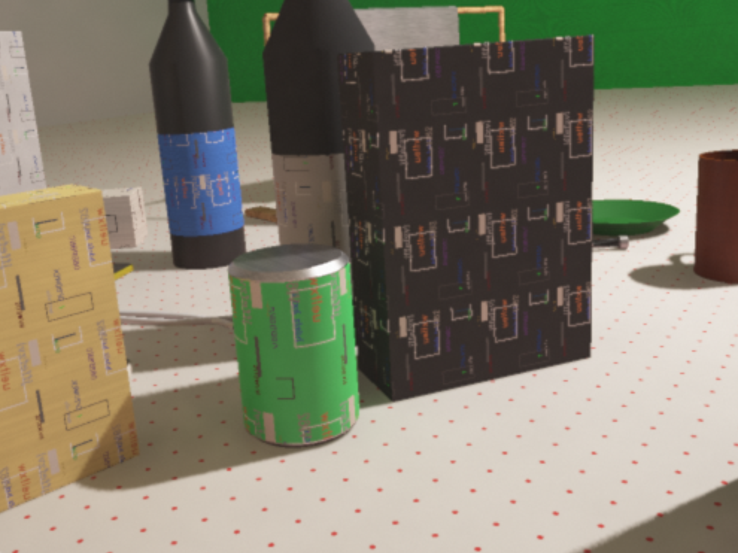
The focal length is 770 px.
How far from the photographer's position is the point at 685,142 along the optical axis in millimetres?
1626

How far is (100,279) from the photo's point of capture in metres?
0.427

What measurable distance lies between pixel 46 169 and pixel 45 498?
166.9cm

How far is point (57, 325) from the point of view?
1.359 ft

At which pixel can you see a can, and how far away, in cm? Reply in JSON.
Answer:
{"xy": [294, 343], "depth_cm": 44.1}

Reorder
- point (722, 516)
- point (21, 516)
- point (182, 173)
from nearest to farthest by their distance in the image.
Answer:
point (722, 516) < point (21, 516) < point (182, 173)

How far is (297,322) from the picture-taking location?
43.8cm

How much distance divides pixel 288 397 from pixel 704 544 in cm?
22.4

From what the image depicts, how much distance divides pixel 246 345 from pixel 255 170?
1.224 meters

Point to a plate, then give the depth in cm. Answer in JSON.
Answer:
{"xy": [629, 213], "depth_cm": 97.9}

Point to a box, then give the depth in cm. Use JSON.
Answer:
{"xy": [27, 340], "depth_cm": 40.4}

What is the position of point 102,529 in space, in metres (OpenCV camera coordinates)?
(-0.137, 0.130, 0.392)

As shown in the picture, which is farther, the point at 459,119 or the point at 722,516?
the point at 459,119

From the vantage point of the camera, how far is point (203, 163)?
2.757ft

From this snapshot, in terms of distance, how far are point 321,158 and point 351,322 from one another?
0.158 meters

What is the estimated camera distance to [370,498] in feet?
1.341

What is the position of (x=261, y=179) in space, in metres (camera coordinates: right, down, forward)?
(-0.213, -0.192, 1.506)

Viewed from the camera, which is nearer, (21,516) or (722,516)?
(722,516)

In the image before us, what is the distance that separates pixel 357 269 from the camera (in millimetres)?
539

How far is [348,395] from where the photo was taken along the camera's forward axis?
0.470 meters
